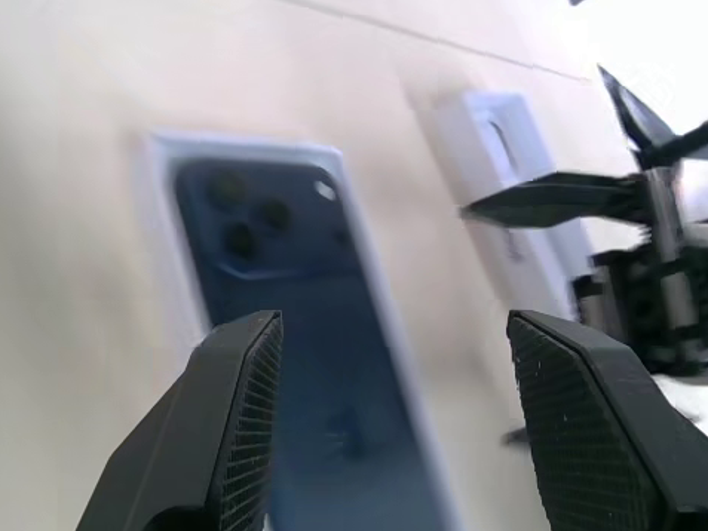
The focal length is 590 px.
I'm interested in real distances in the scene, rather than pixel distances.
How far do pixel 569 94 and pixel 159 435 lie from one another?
594mm

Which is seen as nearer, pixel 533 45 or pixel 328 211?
pixel 328 211

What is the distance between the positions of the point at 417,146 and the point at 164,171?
0.17m

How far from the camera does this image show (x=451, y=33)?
0.42 metres

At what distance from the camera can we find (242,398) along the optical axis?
0.232 ft

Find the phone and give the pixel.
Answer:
(312,367)

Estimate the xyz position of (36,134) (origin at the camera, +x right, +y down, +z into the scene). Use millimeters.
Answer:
(-98, -41, 178)

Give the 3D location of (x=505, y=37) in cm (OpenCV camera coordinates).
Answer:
(12.7, -19.2, 49.5)

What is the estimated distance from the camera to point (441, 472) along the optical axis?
245 millimetres

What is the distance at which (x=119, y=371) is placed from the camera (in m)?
0.17

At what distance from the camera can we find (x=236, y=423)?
67 millimetres

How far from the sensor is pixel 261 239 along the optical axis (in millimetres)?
217

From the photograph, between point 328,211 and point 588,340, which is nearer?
point 588,340

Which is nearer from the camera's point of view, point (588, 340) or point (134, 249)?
point (588, 340)

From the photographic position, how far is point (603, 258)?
23.6 cm

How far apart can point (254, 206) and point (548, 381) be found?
0.16 meters

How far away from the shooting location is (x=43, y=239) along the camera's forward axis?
0.555 feet

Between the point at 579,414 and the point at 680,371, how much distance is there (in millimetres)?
168
